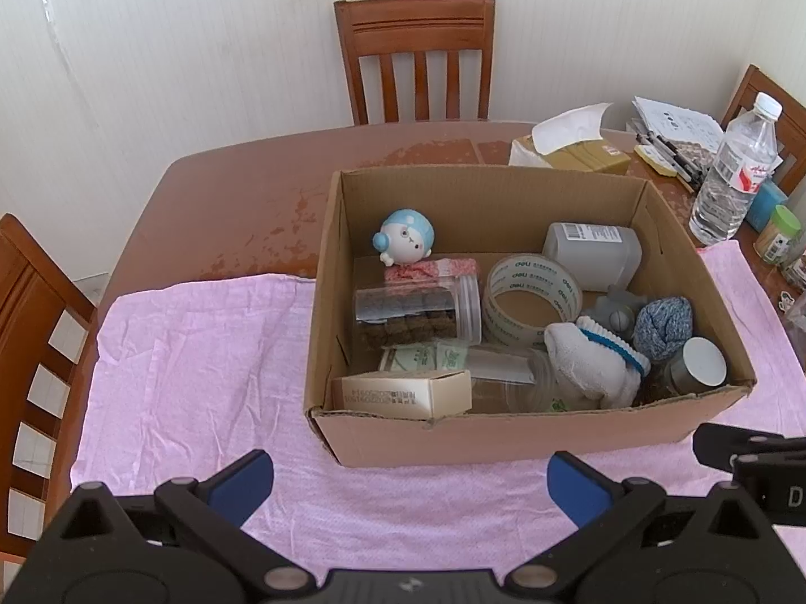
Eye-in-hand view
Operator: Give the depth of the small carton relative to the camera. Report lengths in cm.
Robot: 22.6 centimeters
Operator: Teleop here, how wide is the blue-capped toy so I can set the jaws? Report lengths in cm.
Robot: 5.1 centimeters
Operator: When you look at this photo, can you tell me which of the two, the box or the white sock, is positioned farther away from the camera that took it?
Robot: the white sock
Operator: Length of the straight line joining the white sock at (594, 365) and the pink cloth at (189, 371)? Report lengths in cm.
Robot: 33.3 centimeters
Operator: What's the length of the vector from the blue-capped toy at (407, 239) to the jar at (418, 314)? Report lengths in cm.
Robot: 7.5 centimeters
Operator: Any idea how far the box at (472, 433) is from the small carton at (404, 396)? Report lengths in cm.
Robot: 4.2 centimeters
